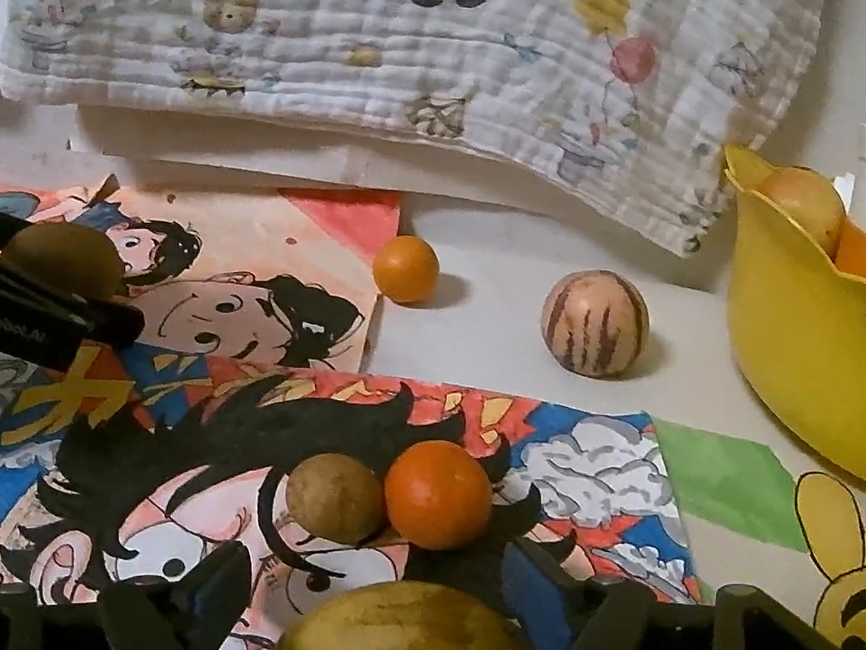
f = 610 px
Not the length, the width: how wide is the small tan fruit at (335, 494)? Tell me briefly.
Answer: Around 3.1 cm, I'd say.
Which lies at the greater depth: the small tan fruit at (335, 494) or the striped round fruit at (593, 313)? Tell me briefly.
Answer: Probably the striped round fruit.
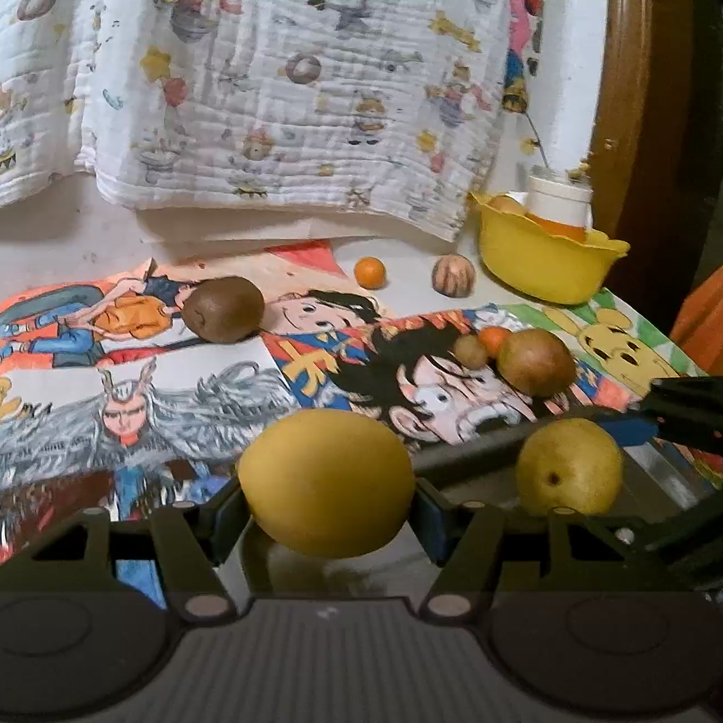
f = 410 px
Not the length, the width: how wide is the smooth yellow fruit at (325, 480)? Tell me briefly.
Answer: Around 5.4 cm, I'd say.
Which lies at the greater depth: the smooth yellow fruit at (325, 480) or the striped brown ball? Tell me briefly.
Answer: Probably the striped brown ball.
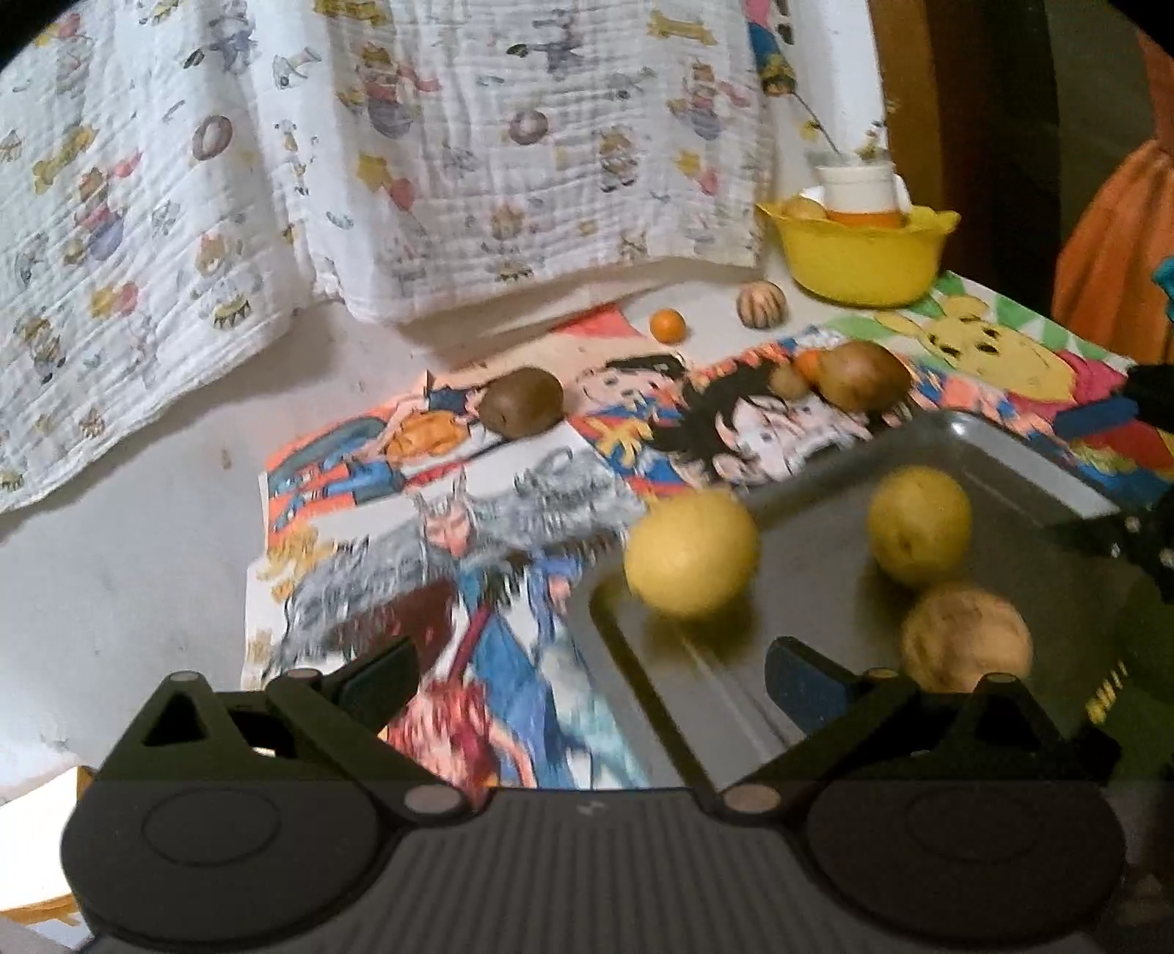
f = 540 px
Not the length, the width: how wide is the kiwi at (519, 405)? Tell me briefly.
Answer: Around 6.4 cm, I'd say.
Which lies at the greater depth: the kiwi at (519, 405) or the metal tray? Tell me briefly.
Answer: Probably the kiwi.
